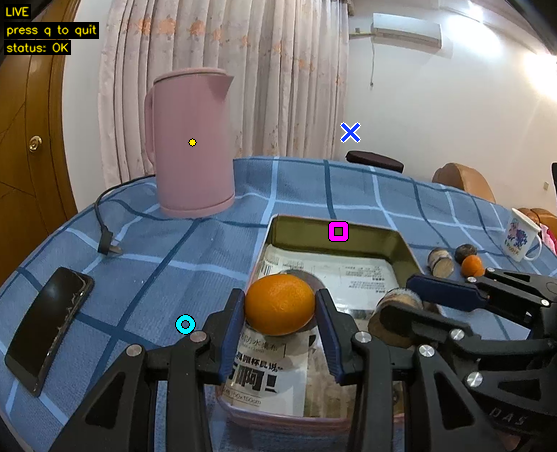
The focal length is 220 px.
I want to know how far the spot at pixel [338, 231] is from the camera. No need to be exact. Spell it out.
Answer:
twenty-five centimetres
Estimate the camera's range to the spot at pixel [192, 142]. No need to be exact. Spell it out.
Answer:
twenty-eight centimetres
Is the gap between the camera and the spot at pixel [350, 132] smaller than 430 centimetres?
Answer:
yes
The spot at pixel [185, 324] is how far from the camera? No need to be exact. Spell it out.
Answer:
sixteen centimetres
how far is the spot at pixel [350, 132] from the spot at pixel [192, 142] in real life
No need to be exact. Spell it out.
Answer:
two hundred fifty-nine centimetres
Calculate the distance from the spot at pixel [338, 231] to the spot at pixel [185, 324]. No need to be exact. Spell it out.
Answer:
nineteen centimetres
